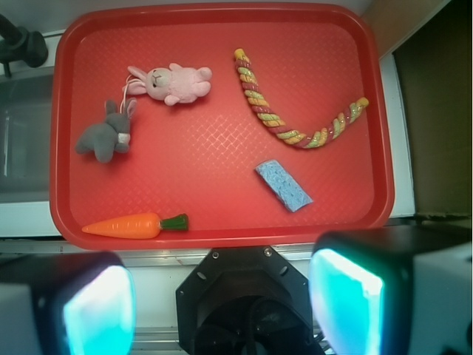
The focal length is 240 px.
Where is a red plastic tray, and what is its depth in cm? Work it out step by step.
Location: (222, 22)
Edge pixels: (51, 130), (385, 120)
Span in pixels = √((385 - 51)² + (130 - 120)²) = 334 px
Real span ≈ 42.4 cm
Depth = focal length · real span / span in pixels = 240 · 42.4 / 334 = 30.5 cm
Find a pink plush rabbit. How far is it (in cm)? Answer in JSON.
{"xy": [171, 81], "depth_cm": 28.0}
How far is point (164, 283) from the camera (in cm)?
29.3
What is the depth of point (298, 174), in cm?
30.7
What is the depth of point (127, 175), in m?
0.302
